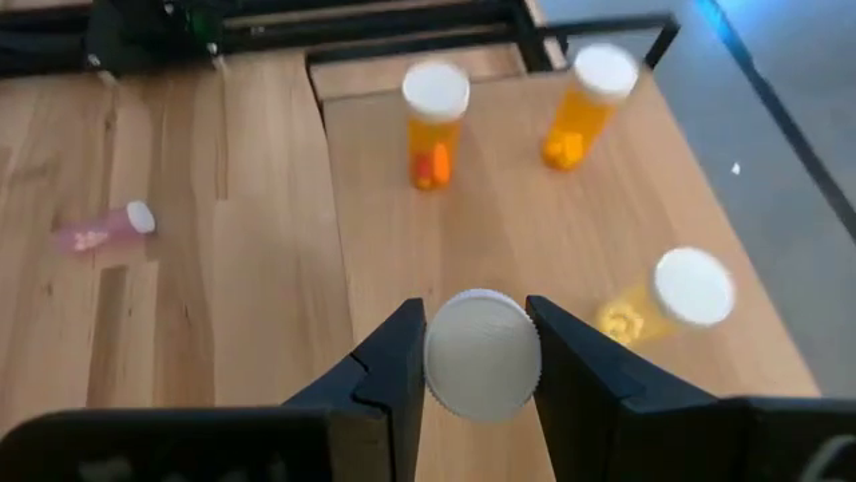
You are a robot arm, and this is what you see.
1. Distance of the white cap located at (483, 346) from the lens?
9.1 centimeters, roughly.
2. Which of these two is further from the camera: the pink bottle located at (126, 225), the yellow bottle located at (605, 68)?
The pink bottle is more distant.
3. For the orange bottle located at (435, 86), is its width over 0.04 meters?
No.
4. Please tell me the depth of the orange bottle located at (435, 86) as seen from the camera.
Roughly 17.1 centimeters.
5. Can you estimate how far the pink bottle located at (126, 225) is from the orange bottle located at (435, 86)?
Roughly 32.5 centimeters.
